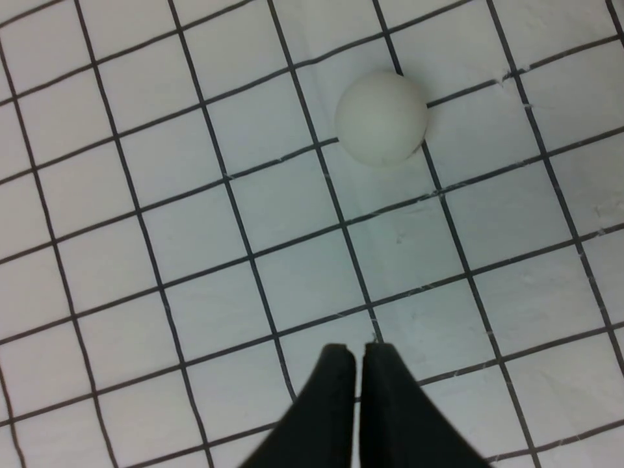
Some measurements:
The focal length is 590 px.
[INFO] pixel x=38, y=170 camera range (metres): 0.309
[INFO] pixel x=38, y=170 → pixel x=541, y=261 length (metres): 0.250
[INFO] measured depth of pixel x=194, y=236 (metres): 0.288
